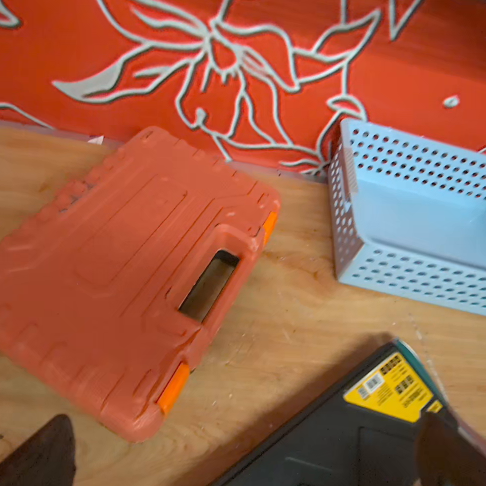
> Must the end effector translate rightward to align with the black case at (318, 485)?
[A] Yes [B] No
[A] Yes
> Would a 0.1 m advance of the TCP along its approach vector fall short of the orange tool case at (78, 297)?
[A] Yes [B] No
[A] Yes
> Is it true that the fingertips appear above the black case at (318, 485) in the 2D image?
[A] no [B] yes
[B] yes
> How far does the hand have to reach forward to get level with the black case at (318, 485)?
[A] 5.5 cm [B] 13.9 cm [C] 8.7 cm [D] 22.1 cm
[C] 8.7 cm
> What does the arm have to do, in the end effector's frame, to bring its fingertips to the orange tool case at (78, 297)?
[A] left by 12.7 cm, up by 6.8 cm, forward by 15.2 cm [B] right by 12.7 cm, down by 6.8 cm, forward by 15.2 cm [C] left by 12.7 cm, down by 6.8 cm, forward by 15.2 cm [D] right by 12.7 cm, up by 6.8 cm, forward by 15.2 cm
[C] left by 12.7 cm, down by 6.8 cm, forward by 15.2 cm
